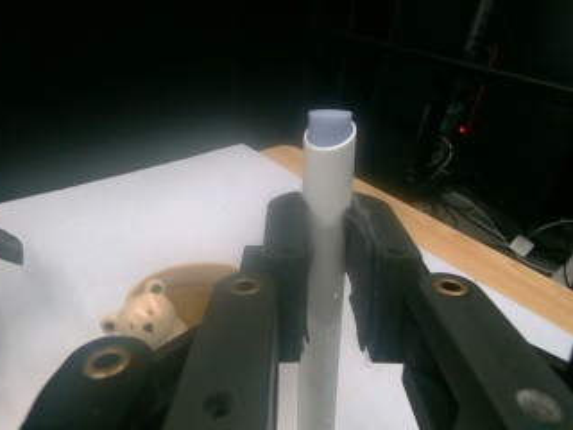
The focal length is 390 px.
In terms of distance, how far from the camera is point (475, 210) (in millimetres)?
1838

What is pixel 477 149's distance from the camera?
180.3 cm

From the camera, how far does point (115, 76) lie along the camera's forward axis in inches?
34.38

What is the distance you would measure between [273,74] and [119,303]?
1070 millimetres

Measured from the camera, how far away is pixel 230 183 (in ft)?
1.666

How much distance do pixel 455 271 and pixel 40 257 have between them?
40.3 cm

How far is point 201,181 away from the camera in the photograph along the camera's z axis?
1.666 ft

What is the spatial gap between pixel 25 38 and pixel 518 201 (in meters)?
1.709

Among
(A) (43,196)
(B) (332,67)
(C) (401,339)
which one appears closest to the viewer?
(C) (401,339)

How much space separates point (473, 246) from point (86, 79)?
2.672ft

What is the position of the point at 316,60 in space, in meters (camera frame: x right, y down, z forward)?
(0.107, -0.553, 1.383)

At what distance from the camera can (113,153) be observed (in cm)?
94.6

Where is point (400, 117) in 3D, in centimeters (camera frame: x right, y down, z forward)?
(41.5, -35.6, 140.6)

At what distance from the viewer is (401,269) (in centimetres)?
7.4

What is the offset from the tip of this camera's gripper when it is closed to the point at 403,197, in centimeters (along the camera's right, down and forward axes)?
(50.3, -8.1, 157.8)

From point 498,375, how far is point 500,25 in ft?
6.525

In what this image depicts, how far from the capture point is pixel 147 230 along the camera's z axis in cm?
41.3

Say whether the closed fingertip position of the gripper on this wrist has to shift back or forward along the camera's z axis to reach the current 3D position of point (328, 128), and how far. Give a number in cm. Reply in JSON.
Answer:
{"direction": "back", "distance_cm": 2.4}

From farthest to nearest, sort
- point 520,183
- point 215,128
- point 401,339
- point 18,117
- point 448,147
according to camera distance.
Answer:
point 448,147 → point 520,183 → point 215,128 → point 18,117 → point 401,339

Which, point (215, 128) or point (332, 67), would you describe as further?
point (332, 67)

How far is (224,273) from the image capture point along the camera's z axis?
0.259 meters

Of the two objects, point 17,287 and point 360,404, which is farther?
point 17,287

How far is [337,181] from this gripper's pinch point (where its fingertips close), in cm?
2.6

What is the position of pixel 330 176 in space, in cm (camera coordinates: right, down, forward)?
(1.0, -0.9, 9.0)

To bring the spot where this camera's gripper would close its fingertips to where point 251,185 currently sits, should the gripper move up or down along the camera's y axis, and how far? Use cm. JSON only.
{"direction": "up", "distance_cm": 4.5}

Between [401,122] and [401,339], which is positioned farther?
[401,122]

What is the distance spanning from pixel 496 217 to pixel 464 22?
846 mm
